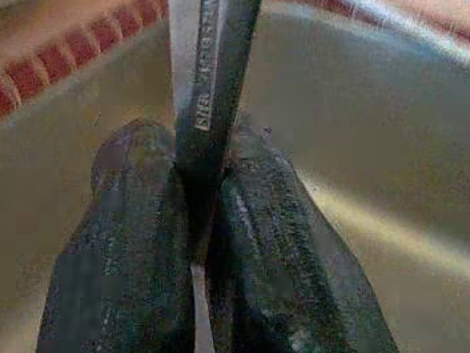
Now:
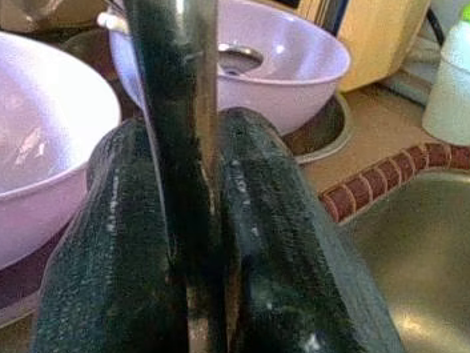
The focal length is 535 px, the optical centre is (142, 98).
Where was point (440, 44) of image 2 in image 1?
out of view
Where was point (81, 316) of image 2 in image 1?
on the gripper
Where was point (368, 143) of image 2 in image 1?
out of view
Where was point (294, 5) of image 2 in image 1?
out of view
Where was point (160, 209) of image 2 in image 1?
on the gripper
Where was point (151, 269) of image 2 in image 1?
on the gripper
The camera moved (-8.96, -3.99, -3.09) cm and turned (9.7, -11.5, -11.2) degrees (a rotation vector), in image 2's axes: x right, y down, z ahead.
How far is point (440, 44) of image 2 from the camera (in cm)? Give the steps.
In image 1: out of view, so can't triangulate
Depth by eye ≈ 44.9 cm
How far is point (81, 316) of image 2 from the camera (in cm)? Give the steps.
In image 1: it moves with the camera, so can't triangulate
Depth by eye ≈ 5.6 cm
